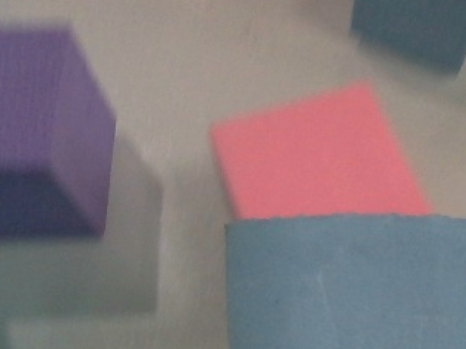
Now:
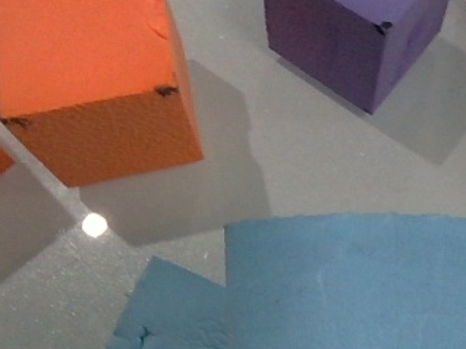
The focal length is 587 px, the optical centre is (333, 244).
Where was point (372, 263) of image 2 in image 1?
moved
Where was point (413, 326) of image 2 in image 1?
moved
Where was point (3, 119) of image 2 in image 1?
out of view
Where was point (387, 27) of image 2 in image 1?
out of view
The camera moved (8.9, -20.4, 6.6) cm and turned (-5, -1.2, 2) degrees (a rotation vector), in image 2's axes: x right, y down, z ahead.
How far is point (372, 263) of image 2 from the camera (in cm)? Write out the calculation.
In image 1: it moved, so can't triangulate
Estimated depth ≈ 7.9 cm
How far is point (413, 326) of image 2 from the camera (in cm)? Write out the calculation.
In image 1: it moved, so can't triangulate
Estimated depth ≈ 7.7 cm
